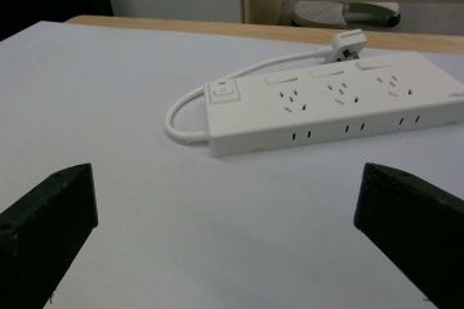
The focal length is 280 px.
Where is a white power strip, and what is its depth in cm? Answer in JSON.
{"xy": [339, 101], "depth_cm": 23.8}
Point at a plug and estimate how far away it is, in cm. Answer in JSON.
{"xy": [347, 44], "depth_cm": 29.3}
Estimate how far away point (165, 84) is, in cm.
34.9
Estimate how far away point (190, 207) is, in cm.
21.2
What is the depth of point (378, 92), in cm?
23.9
